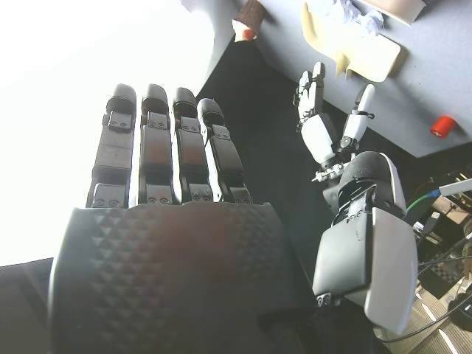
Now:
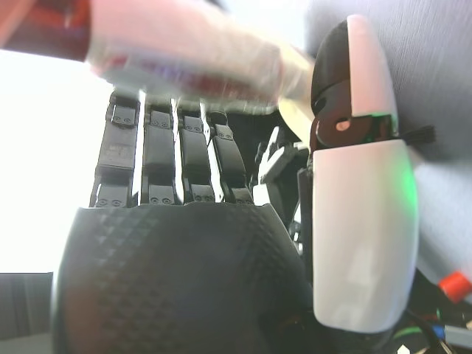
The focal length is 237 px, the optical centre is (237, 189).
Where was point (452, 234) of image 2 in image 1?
[438, 76]
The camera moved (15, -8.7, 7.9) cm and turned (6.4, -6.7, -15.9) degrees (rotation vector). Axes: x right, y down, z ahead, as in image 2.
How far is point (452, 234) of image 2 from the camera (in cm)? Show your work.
Same point in image 1: (438, 76)
Lens distortion: too large to triangulate
Depth ≈ 22.6 cm
